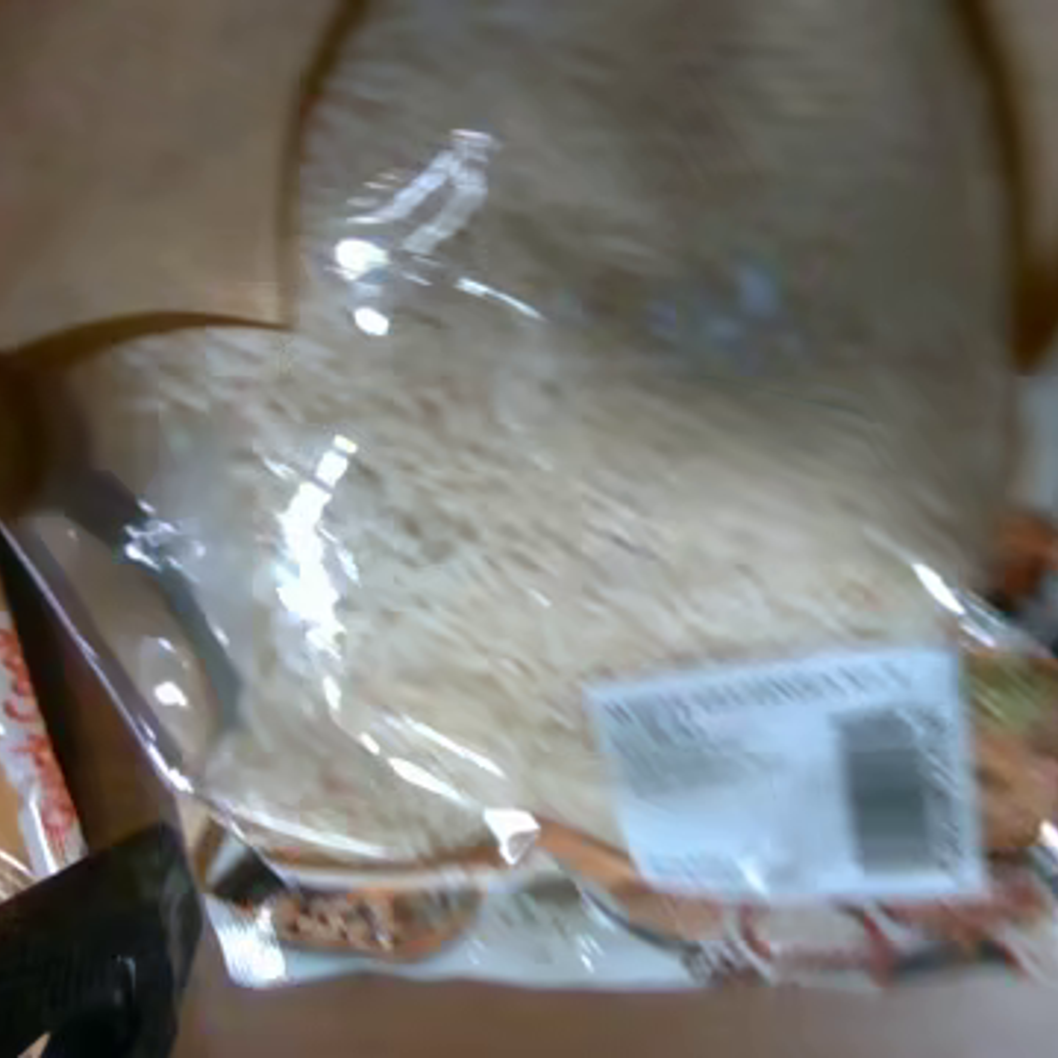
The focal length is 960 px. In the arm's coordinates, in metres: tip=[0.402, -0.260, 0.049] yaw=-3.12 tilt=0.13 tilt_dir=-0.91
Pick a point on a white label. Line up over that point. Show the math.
White label: at (789, 765)
Spot straight below the gripper: (689, 705)
Offset right in the picture ≈ 0.014 m
Offset up in the picture ≈ -0.009 m
Picture right, in the arm's axes = (cos(yaw), sin(yaw)) = (cos(-3.12), sin(-3.12)) = (-1.000, -0.022)
Picture up, in the arm's axes = (-sin(yaw), cos(yaw)) = (0.022, -1.000)
Move = offset right × picture right + offset up × picture up = 0.014 × (-1.000, -0.022) + (-0.009) × (0.022, -1.000) = (-0.014, 0.009) m
Goal = tip + move = (0.402, -0.260) + (-0.014, 0.009) = (0.388, -0.251) m
Length of the move = √((-0.014)² + 0.009²) = 0.017 m
Lined up to begin with (within 0.02 m)? 0.017 < 0.02, so yes
